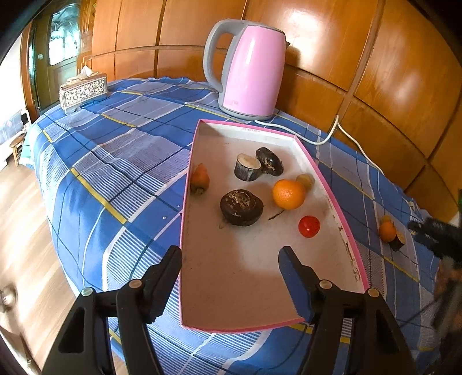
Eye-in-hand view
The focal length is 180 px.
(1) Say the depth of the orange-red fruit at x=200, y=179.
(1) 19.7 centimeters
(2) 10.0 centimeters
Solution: 1
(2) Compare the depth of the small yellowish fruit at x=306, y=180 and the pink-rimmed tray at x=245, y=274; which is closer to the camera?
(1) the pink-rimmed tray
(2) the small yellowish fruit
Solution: 1
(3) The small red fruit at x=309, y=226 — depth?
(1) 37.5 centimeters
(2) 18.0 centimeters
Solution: 2
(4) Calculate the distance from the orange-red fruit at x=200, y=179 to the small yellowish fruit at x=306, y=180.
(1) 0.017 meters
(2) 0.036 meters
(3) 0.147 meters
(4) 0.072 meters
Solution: 3
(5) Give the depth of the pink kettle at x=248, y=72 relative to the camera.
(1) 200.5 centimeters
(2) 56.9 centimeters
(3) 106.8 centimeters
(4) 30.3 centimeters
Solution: 4
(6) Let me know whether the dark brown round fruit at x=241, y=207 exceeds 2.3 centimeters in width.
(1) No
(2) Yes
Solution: 2
